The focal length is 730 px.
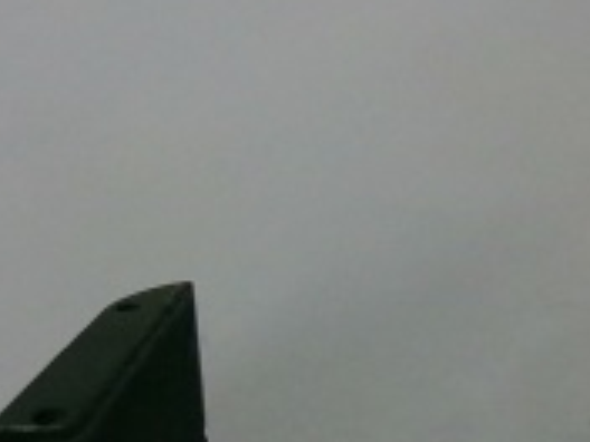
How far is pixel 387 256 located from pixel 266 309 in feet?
0.111

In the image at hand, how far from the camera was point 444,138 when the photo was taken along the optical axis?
0.213 m

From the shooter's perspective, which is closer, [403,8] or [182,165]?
[182,165]

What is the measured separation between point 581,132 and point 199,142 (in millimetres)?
116

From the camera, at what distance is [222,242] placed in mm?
206

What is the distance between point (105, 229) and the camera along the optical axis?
8.67 inches

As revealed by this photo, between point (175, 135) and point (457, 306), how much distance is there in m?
0.114

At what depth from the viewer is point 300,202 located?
20.9 centimetres

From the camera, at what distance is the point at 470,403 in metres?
0.155

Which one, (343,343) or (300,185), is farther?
(300,185)

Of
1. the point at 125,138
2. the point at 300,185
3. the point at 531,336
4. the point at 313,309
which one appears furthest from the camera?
the point at 125,138

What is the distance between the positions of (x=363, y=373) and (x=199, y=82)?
0.436ft

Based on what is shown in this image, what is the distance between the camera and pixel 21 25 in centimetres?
31.2

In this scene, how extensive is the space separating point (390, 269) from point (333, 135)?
0.057 meters

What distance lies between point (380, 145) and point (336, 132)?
16mm

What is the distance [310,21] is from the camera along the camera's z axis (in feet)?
0.882

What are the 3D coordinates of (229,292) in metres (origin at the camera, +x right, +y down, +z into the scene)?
(-0.016, 0.019, 0.193)

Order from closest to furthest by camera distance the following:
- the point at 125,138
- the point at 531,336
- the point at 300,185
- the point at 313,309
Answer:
the point at 531,336
the point at 313,309
the point at 300,185
the point at 125,138

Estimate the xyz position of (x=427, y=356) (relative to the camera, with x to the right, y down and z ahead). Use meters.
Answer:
(0.031, 0.032, 0.166)

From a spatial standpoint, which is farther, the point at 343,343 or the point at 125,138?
the point at 125,138

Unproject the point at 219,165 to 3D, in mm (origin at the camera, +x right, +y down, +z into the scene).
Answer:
(-22, -16, 228)

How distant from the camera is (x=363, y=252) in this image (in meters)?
0.191

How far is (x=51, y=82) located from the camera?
0.279 metres
